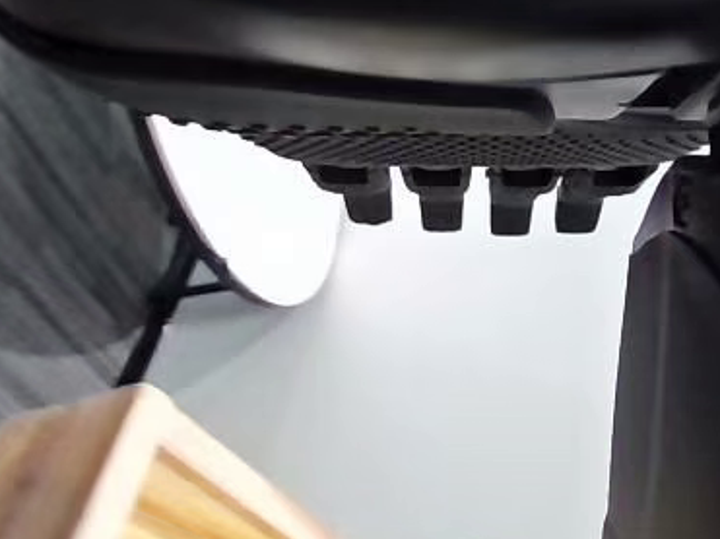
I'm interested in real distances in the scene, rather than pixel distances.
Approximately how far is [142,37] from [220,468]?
7.86 inches

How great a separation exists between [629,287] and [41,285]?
1.106m

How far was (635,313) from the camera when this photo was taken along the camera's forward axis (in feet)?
0.215

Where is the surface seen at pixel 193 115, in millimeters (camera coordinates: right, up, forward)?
(-19, 18, 73)

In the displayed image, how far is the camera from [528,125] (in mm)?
63

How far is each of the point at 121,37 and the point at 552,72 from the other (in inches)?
1.60

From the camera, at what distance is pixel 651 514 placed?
0.198ft

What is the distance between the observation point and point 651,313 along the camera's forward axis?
61 millimetres

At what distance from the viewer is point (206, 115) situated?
0.240 ft

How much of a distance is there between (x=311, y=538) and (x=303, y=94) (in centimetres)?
26.1

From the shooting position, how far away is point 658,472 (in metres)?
0.058

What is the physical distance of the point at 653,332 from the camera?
61 mm

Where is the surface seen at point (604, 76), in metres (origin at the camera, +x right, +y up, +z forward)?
(0.024, 0.019, 0.053)

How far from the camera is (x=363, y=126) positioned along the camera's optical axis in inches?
2.87

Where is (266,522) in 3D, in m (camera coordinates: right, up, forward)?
(-0.037, -0.105, 0.253)

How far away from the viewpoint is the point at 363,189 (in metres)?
0.127

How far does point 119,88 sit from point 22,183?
1.100 meters

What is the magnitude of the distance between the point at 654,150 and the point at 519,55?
0.033m
